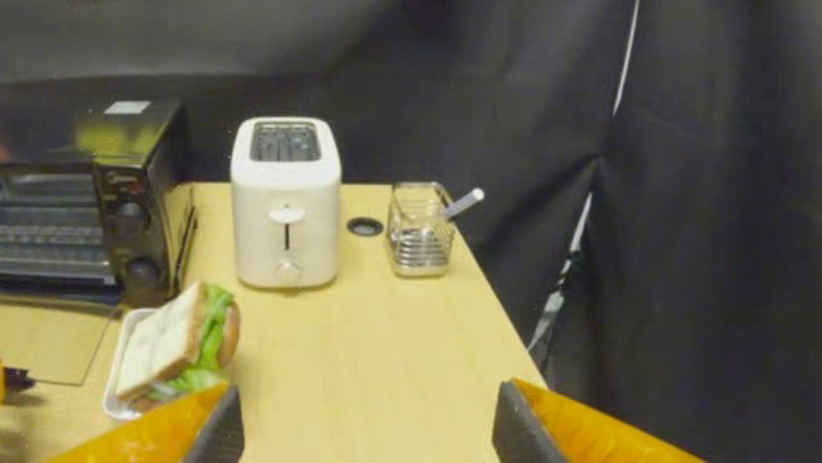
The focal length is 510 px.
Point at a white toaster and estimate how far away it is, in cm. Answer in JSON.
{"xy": [285, 150], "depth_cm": 60.8}
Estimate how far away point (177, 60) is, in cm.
84.9
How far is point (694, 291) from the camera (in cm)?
70.9
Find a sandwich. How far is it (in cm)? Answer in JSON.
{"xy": [187, 337], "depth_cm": 42.2}
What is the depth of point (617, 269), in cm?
94.0
